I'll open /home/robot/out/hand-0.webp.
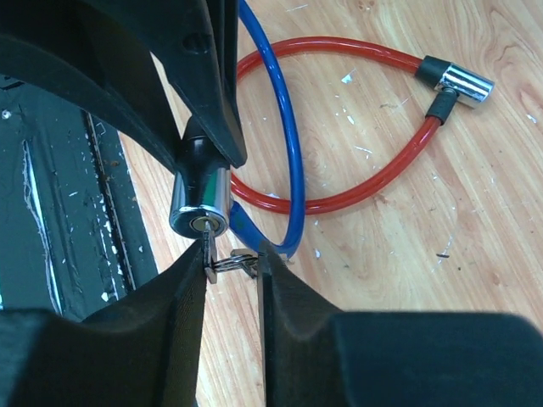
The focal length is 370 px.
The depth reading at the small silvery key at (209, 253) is 13cm.
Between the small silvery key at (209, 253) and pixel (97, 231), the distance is 24cm.
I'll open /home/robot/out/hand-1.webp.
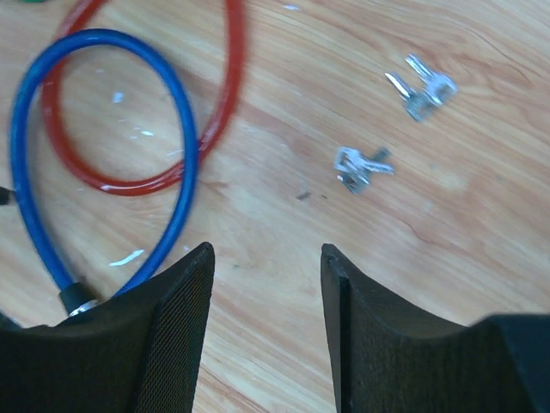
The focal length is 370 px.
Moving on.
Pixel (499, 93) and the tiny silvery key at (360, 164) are 11cm apart.
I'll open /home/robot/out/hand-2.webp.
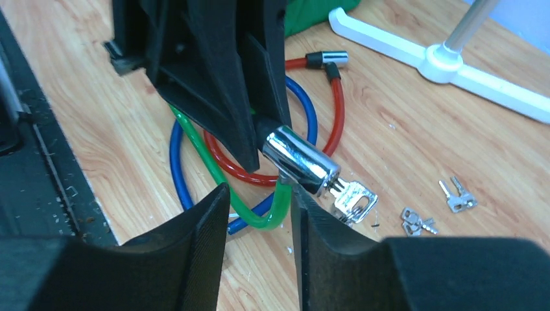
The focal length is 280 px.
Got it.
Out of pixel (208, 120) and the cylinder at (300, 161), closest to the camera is the cylinder at (300, 161).
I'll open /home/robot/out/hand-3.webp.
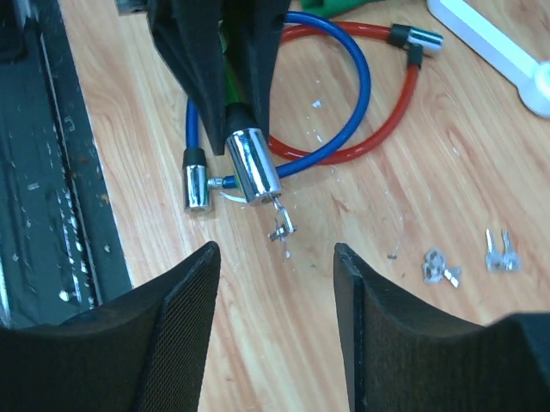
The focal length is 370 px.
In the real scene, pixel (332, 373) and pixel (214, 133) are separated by 23cm, point to point.
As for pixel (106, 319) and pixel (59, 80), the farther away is pixel (59, 80).
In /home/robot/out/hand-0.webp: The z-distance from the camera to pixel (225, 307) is 31cm.
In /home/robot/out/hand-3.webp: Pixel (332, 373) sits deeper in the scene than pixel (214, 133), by 11cm.
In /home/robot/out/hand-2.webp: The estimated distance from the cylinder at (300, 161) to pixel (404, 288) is 11cm.
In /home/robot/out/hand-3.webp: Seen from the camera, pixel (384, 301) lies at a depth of 9cm.
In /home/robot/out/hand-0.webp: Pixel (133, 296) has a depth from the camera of 9cm.
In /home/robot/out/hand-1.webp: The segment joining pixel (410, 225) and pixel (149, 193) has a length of 21cm.
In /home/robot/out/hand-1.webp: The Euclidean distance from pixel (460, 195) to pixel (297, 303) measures 14cm.
